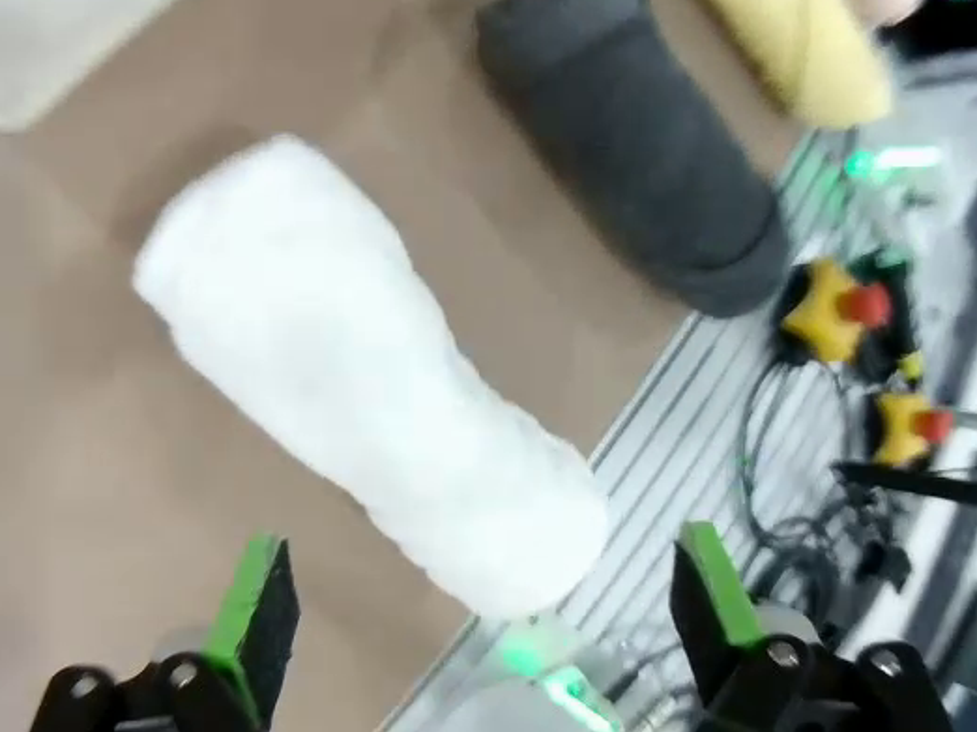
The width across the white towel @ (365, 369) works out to 7.4 centimeters.
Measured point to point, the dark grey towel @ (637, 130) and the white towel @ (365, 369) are 16.3 centimeters apart.
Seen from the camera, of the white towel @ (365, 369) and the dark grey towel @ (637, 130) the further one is the dark grey towel.
